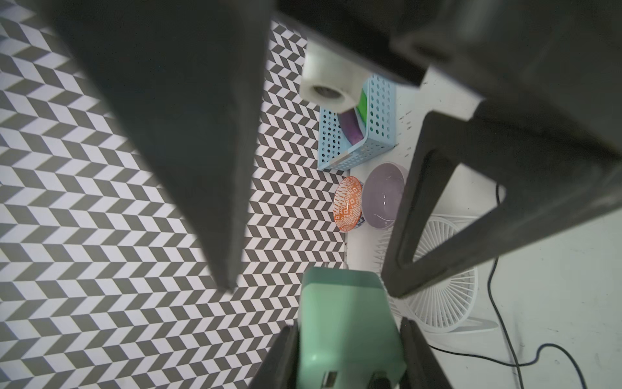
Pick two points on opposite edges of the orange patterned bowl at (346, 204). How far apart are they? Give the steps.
Real size ≈ 11.7 cm
Opposite edges: (346, 177), (349, 230)
Size in pixels = sqrt((349 - 346)^2 + (230 - 177)^2) = 53 px
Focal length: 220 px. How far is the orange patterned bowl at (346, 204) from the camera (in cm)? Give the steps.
Depth = focal length * real size / size in pixels = 220 * 11.7 / 53 = 48.6 cm
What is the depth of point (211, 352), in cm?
8.3
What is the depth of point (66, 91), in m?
0.341
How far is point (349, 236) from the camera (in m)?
0.545
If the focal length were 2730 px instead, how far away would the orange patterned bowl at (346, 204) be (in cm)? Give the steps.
Depth = focal length * real size / size in pixels = 2730 * 11.7 / 53 = 602.7 cm
